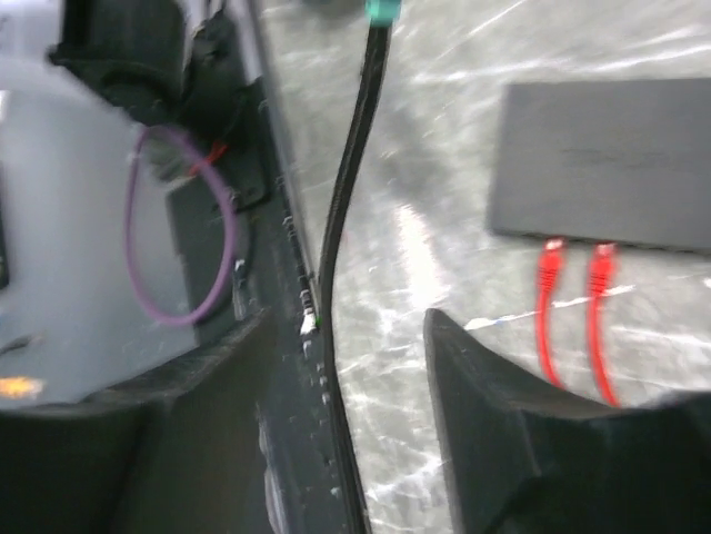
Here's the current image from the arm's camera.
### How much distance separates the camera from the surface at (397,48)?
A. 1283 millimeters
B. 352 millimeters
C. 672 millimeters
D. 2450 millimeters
B

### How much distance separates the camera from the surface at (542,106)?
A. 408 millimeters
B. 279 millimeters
B

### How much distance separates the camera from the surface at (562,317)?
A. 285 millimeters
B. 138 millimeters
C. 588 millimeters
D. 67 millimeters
A

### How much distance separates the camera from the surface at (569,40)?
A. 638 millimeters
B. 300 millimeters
B

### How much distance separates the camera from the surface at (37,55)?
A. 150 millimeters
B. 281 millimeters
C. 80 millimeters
B

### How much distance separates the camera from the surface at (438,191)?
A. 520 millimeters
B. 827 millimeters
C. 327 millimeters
C

